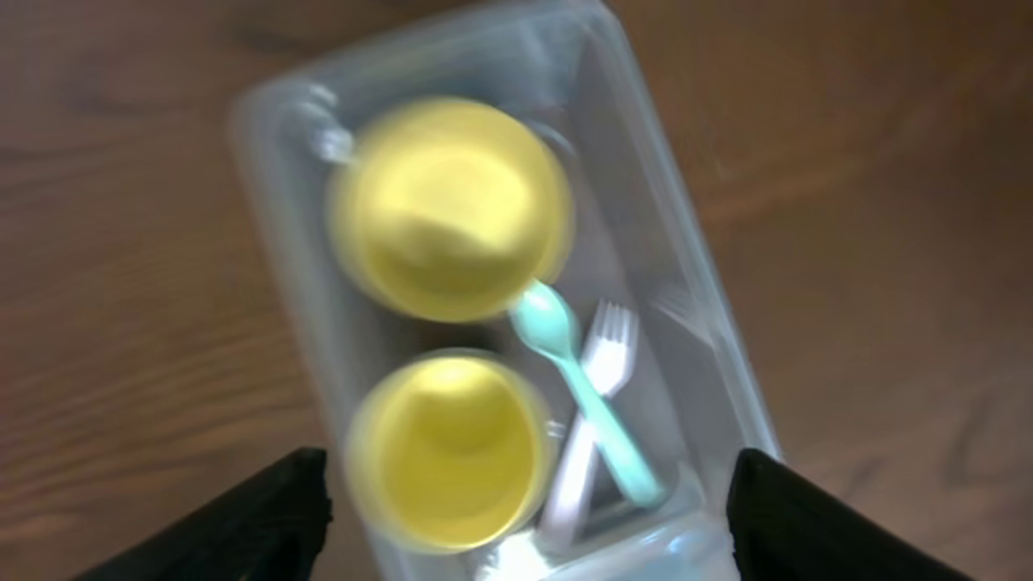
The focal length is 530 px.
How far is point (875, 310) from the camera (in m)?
0.35
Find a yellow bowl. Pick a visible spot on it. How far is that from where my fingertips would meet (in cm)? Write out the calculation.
Where the fingertips would meet: pixel (514, 476), depth ≈ 9.5 cm
Yellow bowl: pixel (449, 196), depth ≈ 31.2 cm
Ahead = object depth − fingertip depth = 31.2 − 9.5 = 21.7 cm
Right of the fingertips ≈ -4.1 cm
Down from the fingertips ≈ -9.0 cm
Distance = √(ahead² + right² + down²) = √(21.7² + (-4.1)² + (-9.0)²) = 23.8 cm
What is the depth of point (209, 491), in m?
0.32
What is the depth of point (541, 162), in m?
0.28
